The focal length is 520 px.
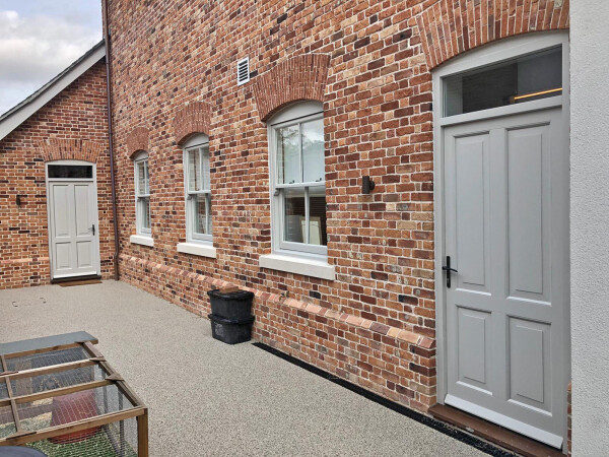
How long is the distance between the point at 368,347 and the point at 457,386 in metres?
0.88

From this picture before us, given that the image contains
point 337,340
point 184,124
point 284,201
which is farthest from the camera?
point 184,124

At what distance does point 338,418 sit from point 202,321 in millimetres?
3876

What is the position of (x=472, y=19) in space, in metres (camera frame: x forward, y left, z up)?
(3.75, -1.21, 1.51)

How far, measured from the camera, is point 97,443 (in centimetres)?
330

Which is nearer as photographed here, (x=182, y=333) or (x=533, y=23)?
(x=533, y=23)

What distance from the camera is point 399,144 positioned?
172 inches

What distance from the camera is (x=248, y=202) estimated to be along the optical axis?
6707mm

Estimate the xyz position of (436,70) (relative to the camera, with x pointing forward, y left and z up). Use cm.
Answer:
(410, -104, 124)

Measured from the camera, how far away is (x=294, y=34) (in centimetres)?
556

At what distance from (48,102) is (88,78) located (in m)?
1.05

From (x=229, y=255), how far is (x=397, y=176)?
3424mm

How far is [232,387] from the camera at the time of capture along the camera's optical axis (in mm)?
4918

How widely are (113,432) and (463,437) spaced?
2427 mm

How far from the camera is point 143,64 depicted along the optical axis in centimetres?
975

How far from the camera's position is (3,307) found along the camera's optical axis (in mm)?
9047

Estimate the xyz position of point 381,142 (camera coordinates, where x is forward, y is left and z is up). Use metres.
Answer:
(4.55, -0.67, 0.75)

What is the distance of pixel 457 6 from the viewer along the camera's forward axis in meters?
3.87

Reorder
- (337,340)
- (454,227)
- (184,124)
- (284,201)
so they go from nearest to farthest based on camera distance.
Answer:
(454,227)
(337,340)
(284,201)
(184,124)

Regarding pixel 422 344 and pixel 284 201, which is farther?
pixel 284 201

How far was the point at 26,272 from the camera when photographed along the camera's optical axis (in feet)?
37.0

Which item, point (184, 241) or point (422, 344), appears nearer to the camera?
point (422, 344)

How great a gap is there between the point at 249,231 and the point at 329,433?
3.30 meters
